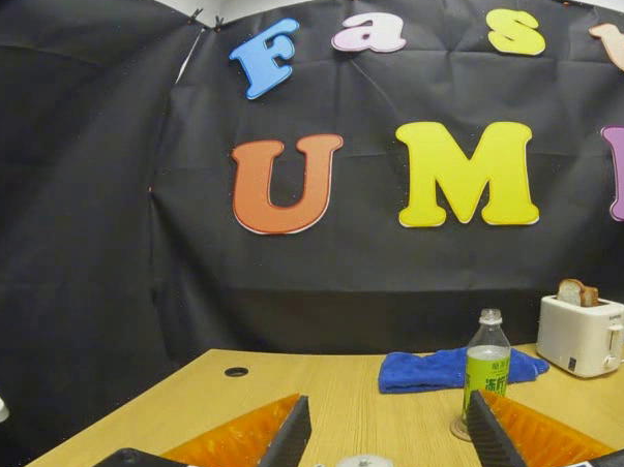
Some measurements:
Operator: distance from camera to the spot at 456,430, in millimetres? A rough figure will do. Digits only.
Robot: 348
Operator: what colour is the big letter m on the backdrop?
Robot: the letter m is yellow.
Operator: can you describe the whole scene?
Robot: a light wooden table stands in front of a black sheet decorated with big colourful letters. on the table there's a blue cloth, a plastic bottle with a green label and a white toaster with bread sticking out. orange and black gripper fingers poke in at the bottom of the view.
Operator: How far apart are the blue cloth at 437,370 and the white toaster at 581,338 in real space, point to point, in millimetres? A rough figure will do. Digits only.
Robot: 283
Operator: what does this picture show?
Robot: it shows a wooden table with a bottle, a blue cloth and a toaster on it, in front of a black backdrop with colourful letters.
